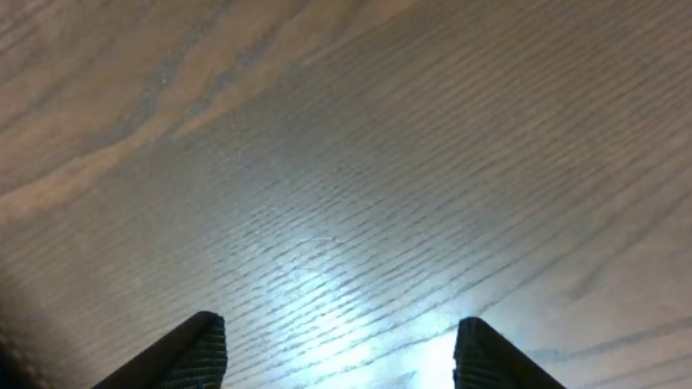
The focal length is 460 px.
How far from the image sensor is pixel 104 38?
216mm

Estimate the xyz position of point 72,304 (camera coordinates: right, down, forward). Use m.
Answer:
(-0.158, 0.063, 0.259)

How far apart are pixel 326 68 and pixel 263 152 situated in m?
0.053

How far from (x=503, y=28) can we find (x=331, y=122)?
92 mm

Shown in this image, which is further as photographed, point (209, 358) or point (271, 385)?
point (271, 385)

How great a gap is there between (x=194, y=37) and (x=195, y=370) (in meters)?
0.176

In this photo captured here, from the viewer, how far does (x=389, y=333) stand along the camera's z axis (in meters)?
0.262

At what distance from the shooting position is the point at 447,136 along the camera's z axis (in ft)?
0.746

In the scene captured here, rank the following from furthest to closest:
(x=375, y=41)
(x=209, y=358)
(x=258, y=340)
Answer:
(x=258, y=340) → (x=375, y=41) → (x=209, y=358)

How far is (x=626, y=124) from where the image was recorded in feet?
0.734

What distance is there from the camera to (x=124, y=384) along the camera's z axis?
64 mm

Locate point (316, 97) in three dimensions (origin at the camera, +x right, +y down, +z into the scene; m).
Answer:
(-0.015, -0.048, 0.223)

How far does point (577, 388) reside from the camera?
27.0 cm

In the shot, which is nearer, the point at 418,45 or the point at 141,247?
the point at 418,45

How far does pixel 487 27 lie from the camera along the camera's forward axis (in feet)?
0.695

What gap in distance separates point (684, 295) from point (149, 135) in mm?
298

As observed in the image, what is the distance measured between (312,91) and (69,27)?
122 mm

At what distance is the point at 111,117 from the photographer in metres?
0.227

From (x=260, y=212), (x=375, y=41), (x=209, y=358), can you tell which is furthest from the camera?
(x=260, y=212)

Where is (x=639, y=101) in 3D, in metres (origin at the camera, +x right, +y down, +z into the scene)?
(0.142, -0.045, 0.220)

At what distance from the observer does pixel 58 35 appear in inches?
8.49

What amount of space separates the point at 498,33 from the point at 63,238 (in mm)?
251

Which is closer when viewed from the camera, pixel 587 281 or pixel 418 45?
pixel 418 45
